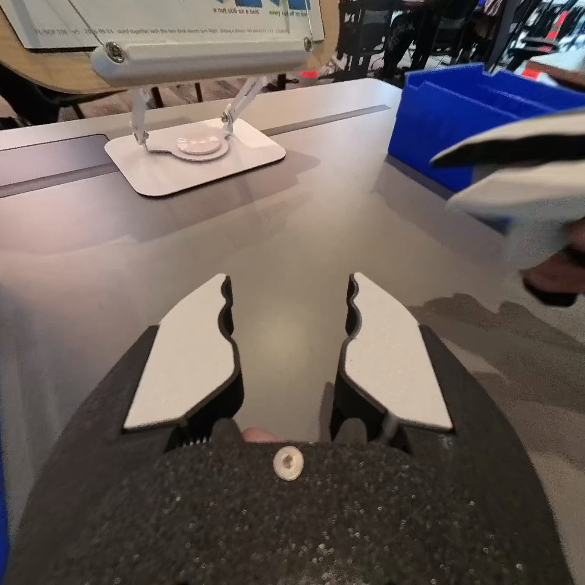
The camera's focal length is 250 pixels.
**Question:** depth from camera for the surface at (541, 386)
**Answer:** 19.9 cm

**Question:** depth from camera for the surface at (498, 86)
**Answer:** 41.4 cm

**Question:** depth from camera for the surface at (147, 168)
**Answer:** 32.6 cm

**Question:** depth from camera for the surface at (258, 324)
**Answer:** 21.1 cm

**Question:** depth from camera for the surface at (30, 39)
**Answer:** 16.8 cm

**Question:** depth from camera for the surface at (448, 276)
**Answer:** 26.2 cm

